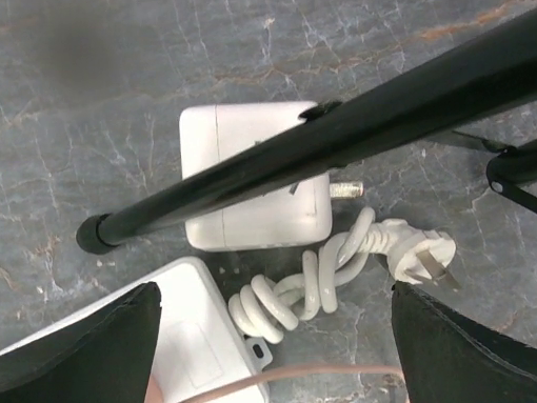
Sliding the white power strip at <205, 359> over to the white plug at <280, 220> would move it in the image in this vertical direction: up.
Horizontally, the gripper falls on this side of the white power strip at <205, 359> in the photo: right
